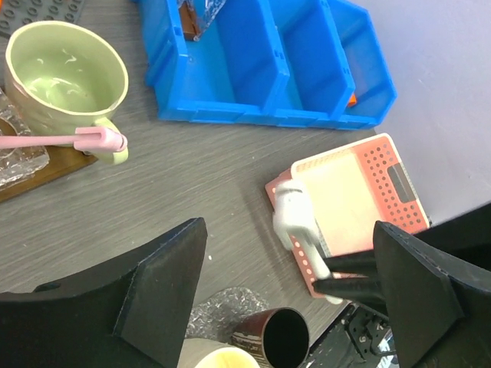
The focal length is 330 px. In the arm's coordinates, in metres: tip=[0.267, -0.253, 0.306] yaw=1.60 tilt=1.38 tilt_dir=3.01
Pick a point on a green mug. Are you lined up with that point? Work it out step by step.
Green mug: pixel (67, 77)
Going straight down, the gripper lands at: (121, 295)
Offset right in the picture: about -0.108 m
Offset up in the picture: about 0.199 m
Picture right, in the arm's axes = (cos(yaw), sin(yaw)) = (cos(1.60), sin(1.60)) = (-0.029, 1.000)
Picture up, in the arm's axes = (-sin(yaw), cos(yaw)) = (-1.000, -0.029)
Move = offset right * picture right + offset up * picture up = -0.108 * (-0.029, 1.000) + 0.199 * (-1.000, -0.029) = (-0.196, -0.114) m
Goal = tip + move = (0.267, -0.253) + (-0.196, -0.114) = (0.071, -0.367) m
Distance to move = sqrt((-0.196)^2 + (-0.114)^2) = 0.227 m
Lined up (within 0.02 m)? 0.227 >= 0.02, so no
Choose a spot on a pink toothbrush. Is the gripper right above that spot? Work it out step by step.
Pink toothbrush: pixel (96, 138)
Going straight down, the gripper lands at: (121, 295)
Offset right in the picture: about -0.074 m
Offset up in the picture: about 0.076 m
Picture right, in the arm's axes = (cos(yaw), sin(yaw)) = (cos(1.60), sin(1.60)) = (-0.029, 1.000)
Picture up, in the arm's axes = (-sin(yaw), cos(yaw)) = (-1.000, -0.029)
Move = offset right * picture right + offset up * picture up = -0.074 * (-0.029, 1.000) + 0.076 * (-1.000, -0.029) = (-0.074, -0.076) m
Goal = tip + move = (0.267, -0.253) + (-0.074, -0.076) = (0.193, -0.329) m
Distance to move = sqrt((-0.074)^2 + (-0.076)^2) = 0.106 m
Lined up (within 0.02 m)? 0.106 >= 0.02, so no
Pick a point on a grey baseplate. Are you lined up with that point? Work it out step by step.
Grey baseplate: pixel (10, 18)
Going straight down, the gripper lands at: (121, 295)
Offset right in the picture: about -0.173 m
Offset up in the picture: about 0.267 m
Picture right, in the arm's axes = (cos(yaw), sin(yaw)) = (cos(1.60), sin(1.60)) = (-0.029, 1.000)
Picture up, in the arm's axes = (-sin(yaw), cos(yaw)) = (-1.000, -0.029)
Move = offset right * picture right + offset up * picture up = -0.173 * (-0.029, 1.000) + 0.267 * (-1.000, -0.029) = (-0.262, -0.181) m
Goal = tip + move = (0.267, -0.253) + (-0.262, -0.181) = (0.005, -0.434) m
Distance to move = sqrt((-0.262)^2 + (-0.181)^2) = 0.318 m
Lined up (within 0.02 m)? 0.318 >= 0.02, so no
